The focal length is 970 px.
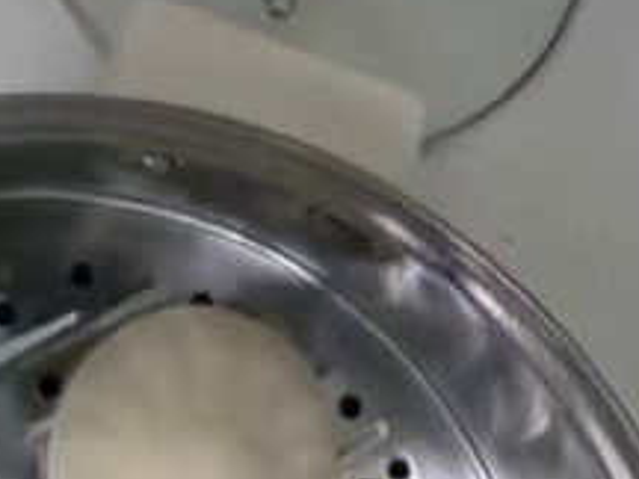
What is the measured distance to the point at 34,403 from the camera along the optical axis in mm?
259

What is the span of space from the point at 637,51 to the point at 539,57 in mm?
55

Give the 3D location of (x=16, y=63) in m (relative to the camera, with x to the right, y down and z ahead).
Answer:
(-0.137, -0.080, 0.424)

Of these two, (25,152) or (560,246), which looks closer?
(25,152)

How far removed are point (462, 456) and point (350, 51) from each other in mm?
253

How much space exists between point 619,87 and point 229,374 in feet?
1.135

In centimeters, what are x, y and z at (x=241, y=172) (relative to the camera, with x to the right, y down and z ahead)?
(-1.8, -1.5, 22.2)

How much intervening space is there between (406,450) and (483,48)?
0.272 meters

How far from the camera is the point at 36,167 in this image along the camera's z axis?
0.235 metres

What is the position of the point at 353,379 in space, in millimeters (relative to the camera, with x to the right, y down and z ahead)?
(8, 40, 279)

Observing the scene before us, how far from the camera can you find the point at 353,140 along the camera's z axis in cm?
24.5

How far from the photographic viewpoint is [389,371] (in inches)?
10.93

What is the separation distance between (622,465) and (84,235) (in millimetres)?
148

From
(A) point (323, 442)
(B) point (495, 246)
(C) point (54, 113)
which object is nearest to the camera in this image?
(C) point (54, 113)

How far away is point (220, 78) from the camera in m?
0.237

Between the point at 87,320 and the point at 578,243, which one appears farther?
the point at 578,243

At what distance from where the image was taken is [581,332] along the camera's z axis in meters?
0.490

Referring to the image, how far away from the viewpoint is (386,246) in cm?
22.9

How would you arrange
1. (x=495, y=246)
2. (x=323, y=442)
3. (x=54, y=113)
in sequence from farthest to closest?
(x=495, y=246) → (x=323, y=442) → (x=54, y=113)

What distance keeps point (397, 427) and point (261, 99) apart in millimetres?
104

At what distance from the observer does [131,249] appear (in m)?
0.272

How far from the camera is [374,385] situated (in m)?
0.279

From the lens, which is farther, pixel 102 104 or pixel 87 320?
pixel 87 320
